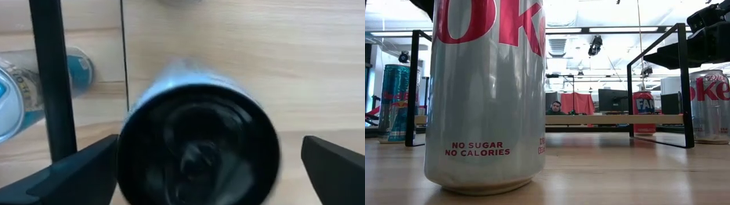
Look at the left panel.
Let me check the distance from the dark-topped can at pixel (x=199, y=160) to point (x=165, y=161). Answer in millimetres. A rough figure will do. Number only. 13
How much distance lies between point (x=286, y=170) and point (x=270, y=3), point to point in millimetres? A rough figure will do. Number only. 199
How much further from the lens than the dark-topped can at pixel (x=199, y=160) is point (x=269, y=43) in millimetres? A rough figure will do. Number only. 130
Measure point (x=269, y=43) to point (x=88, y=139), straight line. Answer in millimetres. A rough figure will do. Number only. 220
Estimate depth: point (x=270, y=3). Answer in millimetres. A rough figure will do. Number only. 217
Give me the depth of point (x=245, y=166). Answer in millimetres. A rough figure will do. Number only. 95
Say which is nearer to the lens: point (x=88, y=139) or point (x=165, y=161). point (x=165, y=161)
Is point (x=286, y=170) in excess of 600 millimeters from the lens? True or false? false
